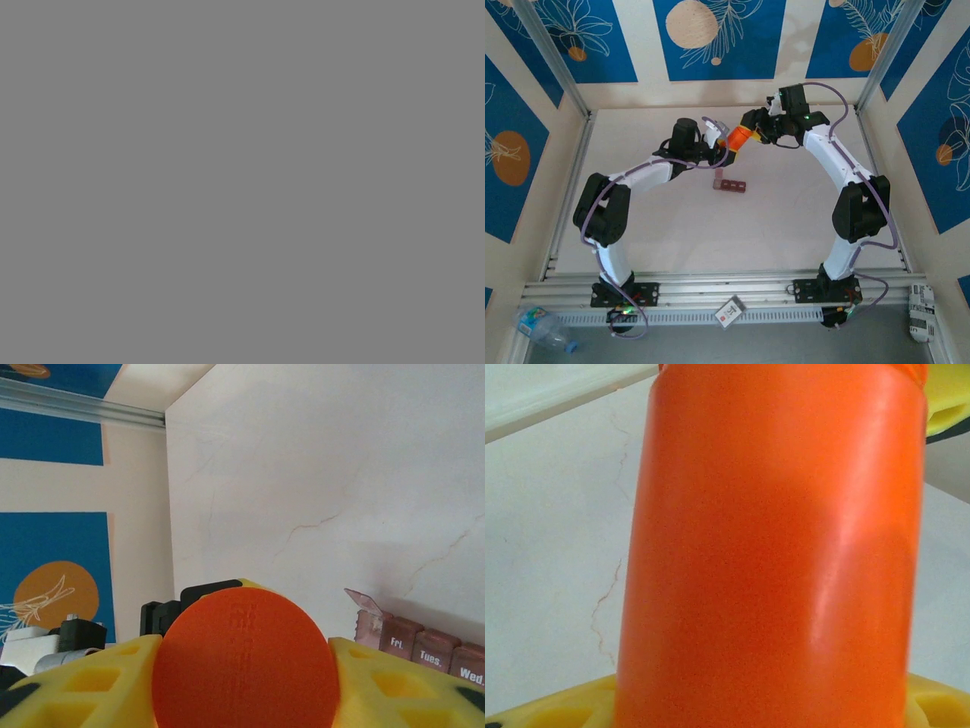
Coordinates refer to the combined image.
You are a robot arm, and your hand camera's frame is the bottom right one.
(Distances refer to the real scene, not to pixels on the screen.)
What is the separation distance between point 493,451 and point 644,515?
0.406 meters

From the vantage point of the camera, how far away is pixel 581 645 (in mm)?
264

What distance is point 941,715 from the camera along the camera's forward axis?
6.5 cm

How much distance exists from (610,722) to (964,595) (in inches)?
17.02

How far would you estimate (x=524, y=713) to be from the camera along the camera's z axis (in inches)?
2.59

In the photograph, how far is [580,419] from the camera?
452mm

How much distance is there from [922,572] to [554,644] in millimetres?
382

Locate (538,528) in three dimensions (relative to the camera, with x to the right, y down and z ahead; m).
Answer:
(-0.174, -0.017, 0.328)

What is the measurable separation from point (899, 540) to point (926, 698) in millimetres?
34

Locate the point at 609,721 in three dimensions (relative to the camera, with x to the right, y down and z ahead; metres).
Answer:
(-0.022, 0.032, 0.064)

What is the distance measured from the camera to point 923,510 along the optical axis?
19.00 inches

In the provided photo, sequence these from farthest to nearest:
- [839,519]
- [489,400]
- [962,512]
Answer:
[962,512] → [489,400] → [839,519]

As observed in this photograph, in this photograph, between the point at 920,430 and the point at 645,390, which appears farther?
the point at 645,390

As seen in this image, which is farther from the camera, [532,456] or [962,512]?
[962,512]

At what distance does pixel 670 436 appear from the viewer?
6.1 cm

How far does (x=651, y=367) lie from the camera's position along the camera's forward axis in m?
0.590

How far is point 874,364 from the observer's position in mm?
56
